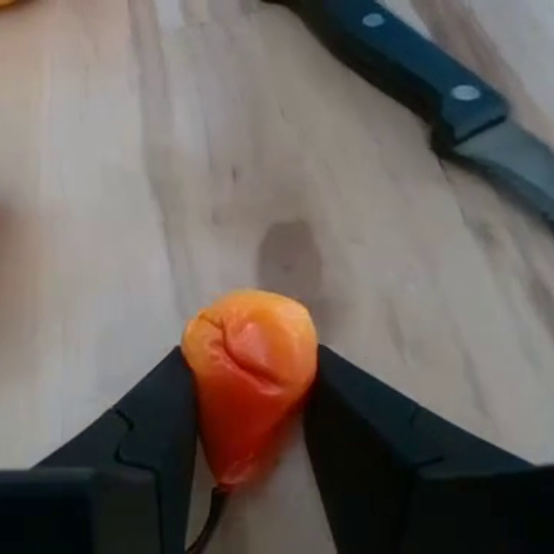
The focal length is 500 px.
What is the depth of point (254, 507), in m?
0.103
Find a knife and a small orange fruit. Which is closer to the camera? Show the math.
Knife: at (379, 46), depth ≈ 15.0 cm
Small orange fruit: at (250, 336), depth ≈ 9.3 cm
Depths: 9.3 < 15.0
Closer to the camera: small orange fruit
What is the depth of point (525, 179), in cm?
12.8
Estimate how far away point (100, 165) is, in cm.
15.5
